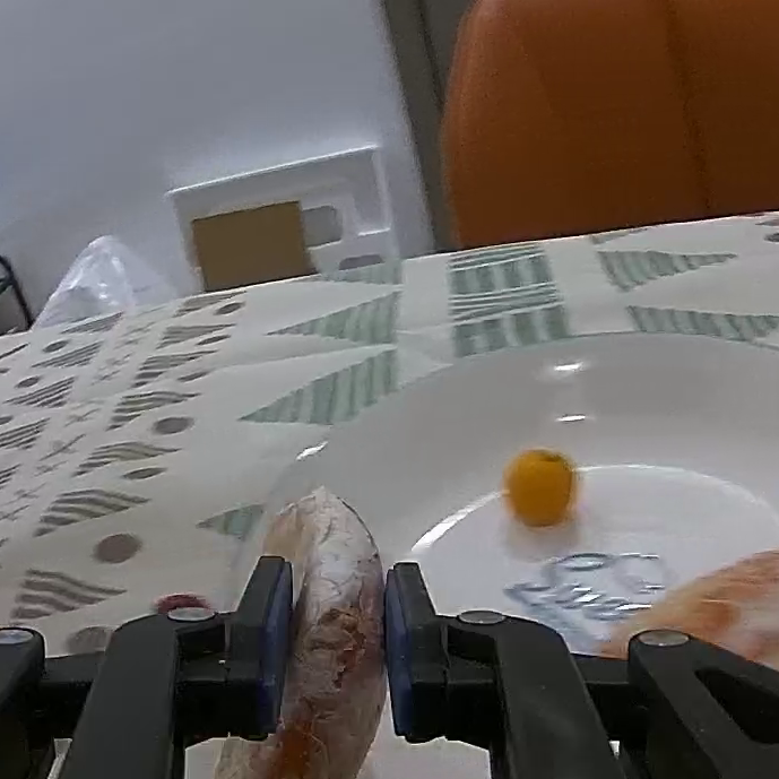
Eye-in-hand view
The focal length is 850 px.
Going by the photo, to move the small orange fruit near 539,487 to where the peeled pomelo segment is, would you go right or left? Answer in JSON. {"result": "left"}
Is the small orange fruit near 539,487 narrow enough for a 2 inches grip? Answer in JSON. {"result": true}
In comparison to the peeled pomelo segment, how is the small orange fruit near 539,487 placed relative to the camera: closer or farther? Answer in JSON. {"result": "farther"}
